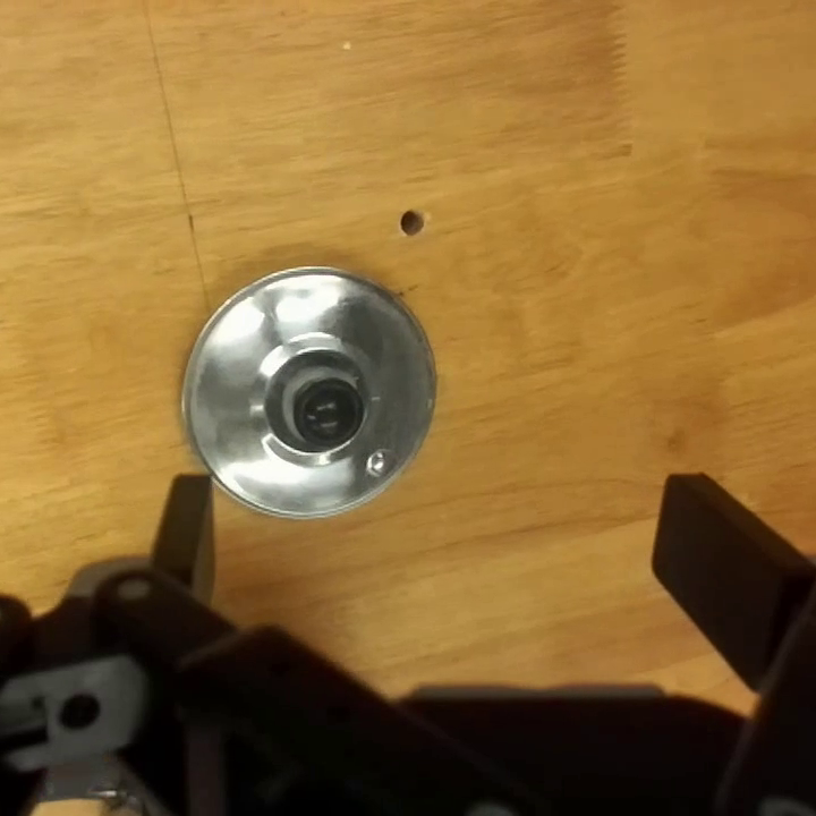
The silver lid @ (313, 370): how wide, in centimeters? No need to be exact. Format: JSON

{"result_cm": 10}

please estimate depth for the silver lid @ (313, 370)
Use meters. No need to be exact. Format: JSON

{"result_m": 0.30}

